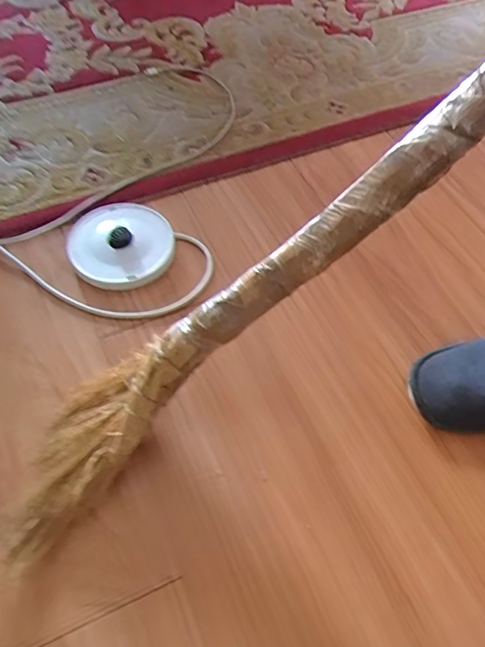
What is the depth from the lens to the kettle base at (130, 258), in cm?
69.3
